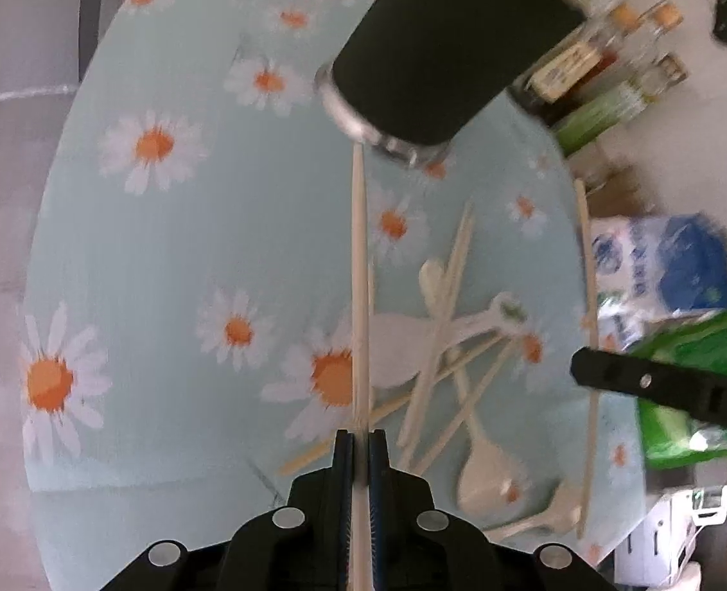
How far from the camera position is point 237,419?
164mm

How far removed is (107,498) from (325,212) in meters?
0.19

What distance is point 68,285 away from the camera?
0.479 ft

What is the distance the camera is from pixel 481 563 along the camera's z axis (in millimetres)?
61

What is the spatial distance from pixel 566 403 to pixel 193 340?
27.1cm

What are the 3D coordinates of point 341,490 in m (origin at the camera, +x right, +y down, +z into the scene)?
(-0.006, 0.048, 0.089)

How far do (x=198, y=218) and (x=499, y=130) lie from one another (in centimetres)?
32.4

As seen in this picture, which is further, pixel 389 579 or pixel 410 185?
pixel 410 185

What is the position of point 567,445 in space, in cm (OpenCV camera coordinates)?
(15.9, 11.2, 26.3)

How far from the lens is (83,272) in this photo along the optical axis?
0.498 feet

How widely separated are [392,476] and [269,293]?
0.407ft

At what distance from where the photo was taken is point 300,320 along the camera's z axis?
0.20m

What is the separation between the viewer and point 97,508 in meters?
0.12

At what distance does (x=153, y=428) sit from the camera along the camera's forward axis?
145 millimetres

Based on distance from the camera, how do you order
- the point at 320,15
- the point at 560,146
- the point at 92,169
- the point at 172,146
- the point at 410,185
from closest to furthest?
1. the point at 92,169
2. the point at 172,146
3. the point at 410,185
4. the point at 320,15
5. the point at 560,146

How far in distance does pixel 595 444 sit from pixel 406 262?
222mm

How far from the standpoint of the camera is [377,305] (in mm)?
222

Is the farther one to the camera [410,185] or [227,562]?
[410,185]

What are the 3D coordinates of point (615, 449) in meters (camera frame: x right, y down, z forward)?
(0.238, 0.136, 0.296)

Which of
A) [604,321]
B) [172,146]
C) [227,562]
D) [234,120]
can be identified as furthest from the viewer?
[604,321]

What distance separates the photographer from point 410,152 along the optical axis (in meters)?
0.28

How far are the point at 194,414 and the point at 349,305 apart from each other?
0.323 feet

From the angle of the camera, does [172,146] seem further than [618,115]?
No
